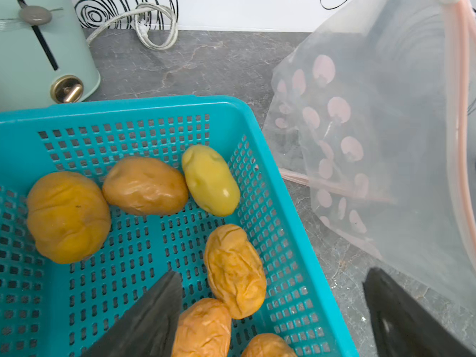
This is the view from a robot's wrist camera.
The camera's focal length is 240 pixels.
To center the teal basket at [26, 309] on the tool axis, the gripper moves 8.3 inches left and 4.6 inches down.
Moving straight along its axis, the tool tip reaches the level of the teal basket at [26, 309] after 2.5 inches.
